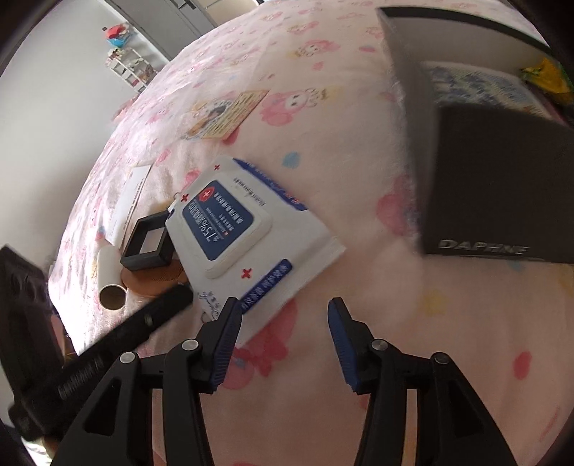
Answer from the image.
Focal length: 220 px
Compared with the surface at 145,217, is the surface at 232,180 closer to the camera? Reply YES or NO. YES
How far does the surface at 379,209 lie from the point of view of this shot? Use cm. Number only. 14.0
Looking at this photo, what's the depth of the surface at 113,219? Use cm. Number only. 30.1
